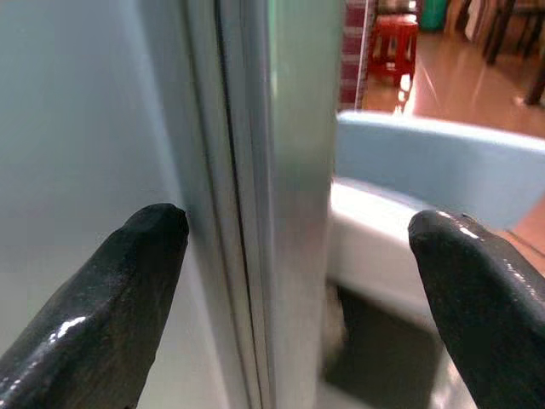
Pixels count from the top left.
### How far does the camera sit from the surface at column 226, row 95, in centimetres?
The camera is 7.5 centimetres from the surface at column 226, row 95.

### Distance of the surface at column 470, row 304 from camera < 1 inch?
no

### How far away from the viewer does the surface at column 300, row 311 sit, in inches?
Its depth is about 5.1 inches.

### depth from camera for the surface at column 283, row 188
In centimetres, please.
Around 8.7 centimetres.

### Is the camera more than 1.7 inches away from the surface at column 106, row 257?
yes

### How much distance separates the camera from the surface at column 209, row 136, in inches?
Depth: 3.1 inches.

